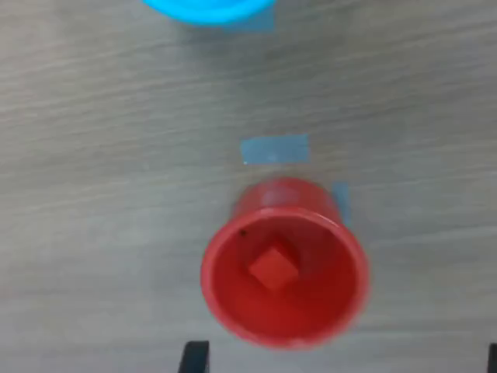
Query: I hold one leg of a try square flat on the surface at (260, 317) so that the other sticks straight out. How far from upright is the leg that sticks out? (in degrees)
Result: 86
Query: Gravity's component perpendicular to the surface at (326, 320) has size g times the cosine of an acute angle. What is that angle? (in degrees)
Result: 82
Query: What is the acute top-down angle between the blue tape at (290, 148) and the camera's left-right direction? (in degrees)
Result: 4
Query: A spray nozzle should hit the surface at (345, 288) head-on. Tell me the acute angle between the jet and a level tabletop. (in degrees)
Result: 4
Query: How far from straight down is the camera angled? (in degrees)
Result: 24
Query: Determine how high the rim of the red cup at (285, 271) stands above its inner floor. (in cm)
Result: 6.7
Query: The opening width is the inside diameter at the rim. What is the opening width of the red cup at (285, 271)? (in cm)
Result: 8.7
